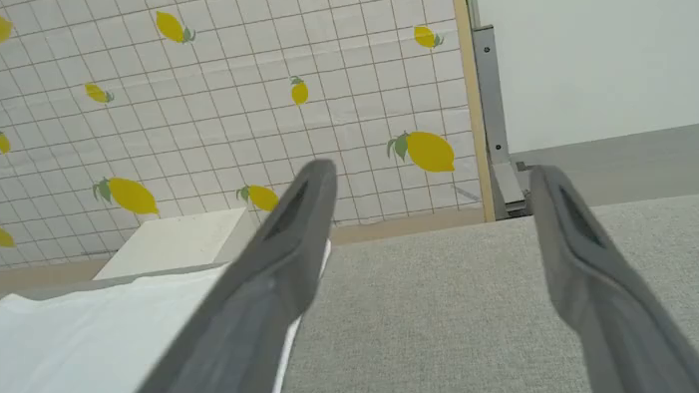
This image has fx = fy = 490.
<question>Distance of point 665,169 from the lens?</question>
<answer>995 mm</answer>
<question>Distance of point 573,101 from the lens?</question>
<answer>986 mm</answer>
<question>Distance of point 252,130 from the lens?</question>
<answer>923 mm</answer>
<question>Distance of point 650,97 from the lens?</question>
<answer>955 mm</answer>
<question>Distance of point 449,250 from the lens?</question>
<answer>382 mm</answer>
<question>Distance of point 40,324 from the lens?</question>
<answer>437 mm</answer>
